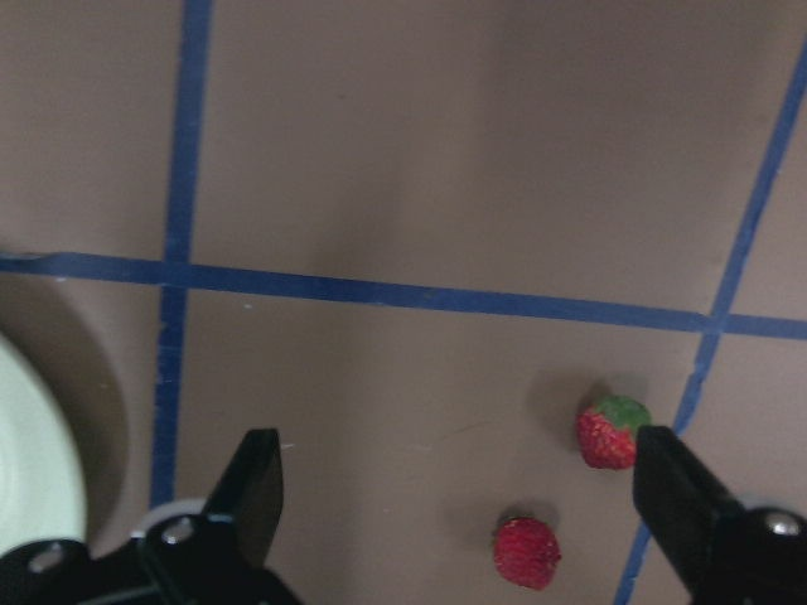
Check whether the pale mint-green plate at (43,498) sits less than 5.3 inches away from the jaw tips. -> No
